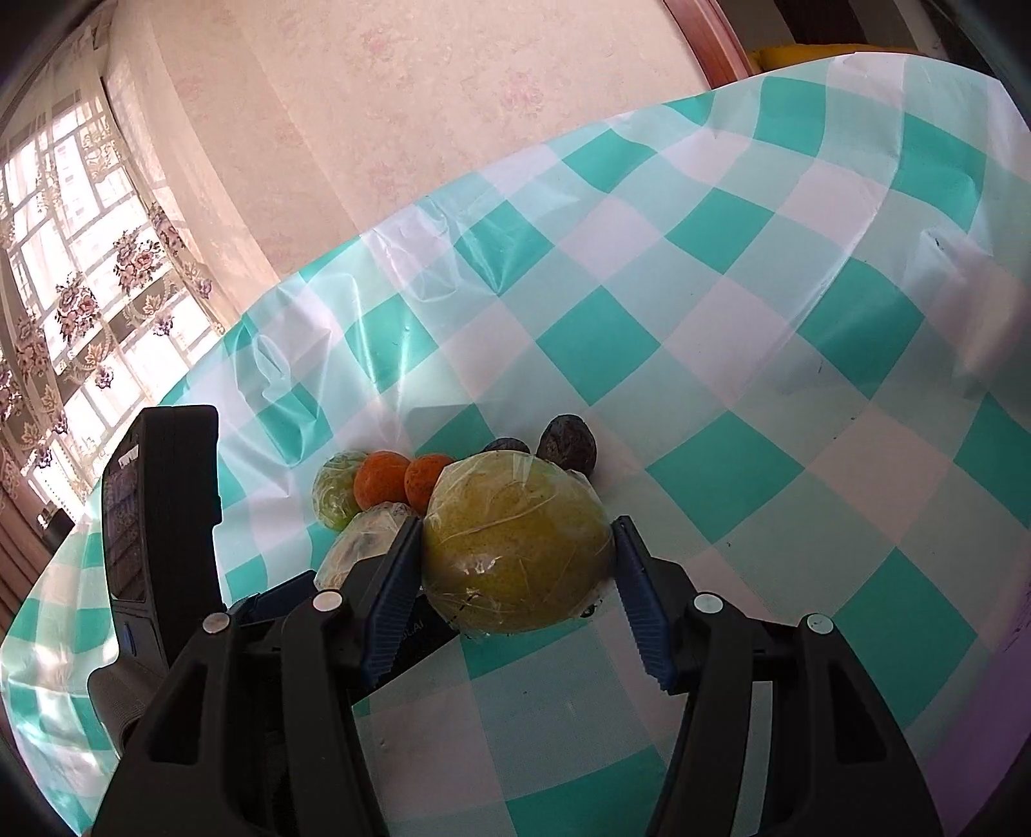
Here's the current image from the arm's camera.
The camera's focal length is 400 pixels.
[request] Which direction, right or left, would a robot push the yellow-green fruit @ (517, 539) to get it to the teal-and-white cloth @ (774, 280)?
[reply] right
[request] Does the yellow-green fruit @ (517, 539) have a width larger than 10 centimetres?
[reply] no
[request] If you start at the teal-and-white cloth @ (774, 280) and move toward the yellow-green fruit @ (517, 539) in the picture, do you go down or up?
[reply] down
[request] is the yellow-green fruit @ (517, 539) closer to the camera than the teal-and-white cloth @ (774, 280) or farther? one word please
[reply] closer
